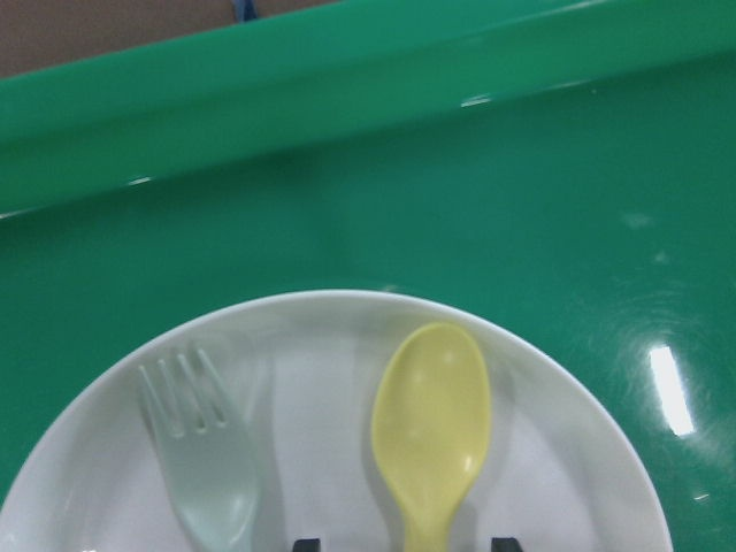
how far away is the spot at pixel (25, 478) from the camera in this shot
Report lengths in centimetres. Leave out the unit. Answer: 13.8
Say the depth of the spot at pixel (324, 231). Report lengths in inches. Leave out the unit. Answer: 6.3
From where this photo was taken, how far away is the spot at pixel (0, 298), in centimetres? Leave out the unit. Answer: 15.6
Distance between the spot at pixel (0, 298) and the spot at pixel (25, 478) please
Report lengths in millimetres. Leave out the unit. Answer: 53
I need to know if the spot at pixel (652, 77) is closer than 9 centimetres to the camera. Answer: no
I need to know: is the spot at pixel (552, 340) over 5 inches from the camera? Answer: yes
